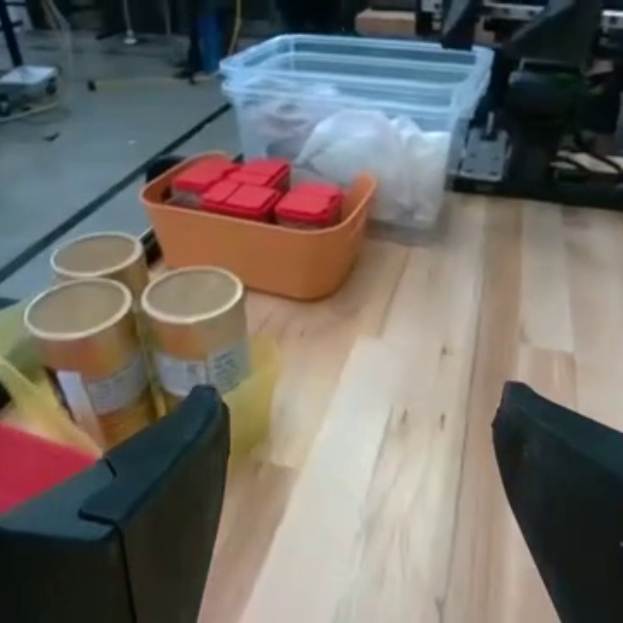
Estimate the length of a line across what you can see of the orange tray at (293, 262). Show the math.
Real span ≈ 19.7 cm
Edges: (148, 209), (360, 241)
Apparent span = √((360 - 148)² + (241 - 209)²) = 214 px
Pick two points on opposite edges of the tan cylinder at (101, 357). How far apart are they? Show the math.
Real span ≈ 5.2 cm
Edges: (53, 380), (138, 341)
Apparent span = √((138 - 53)² + (380 - 341)²) = 94 px
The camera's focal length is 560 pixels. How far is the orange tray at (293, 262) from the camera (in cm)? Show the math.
Distance from the camera = focal length × real span / apparent span = 560 × 19.7 / 214 = 51.6 cm
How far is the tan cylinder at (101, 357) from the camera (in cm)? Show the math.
Distance from the camera = focal length × real span / apparent span = 560 × 5.2 / 94 = 31.0 cm
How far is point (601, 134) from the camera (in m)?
2.406
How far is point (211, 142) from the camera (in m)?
3.454
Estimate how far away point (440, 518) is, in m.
0.340
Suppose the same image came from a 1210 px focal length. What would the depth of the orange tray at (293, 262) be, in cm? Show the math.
Distance from the camera = focal length × real span / apparent span = 1210 × 19.7 / 214 = 111.4 cm
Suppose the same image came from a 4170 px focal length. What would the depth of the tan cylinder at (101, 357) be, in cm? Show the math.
Distance from the camera = focal length × real span / apparent span = 4170 × 5.2 / 94 = 230.7 cm
